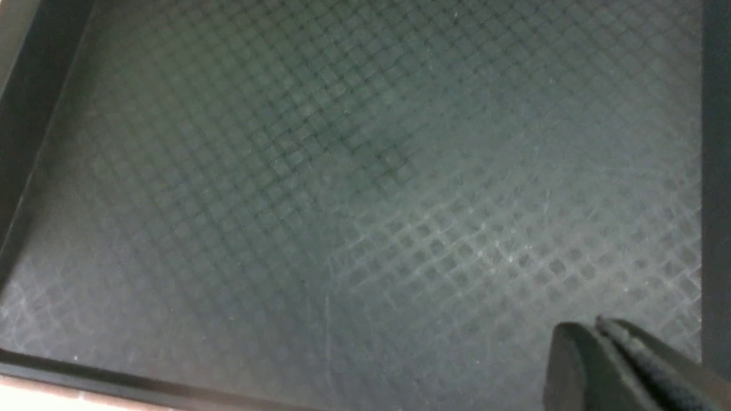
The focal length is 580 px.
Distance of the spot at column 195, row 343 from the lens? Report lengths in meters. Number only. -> 0.31
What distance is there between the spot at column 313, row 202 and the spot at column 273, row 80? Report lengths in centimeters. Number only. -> 8
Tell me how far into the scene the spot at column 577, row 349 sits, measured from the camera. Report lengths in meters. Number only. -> 0.10
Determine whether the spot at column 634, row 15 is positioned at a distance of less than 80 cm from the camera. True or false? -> true
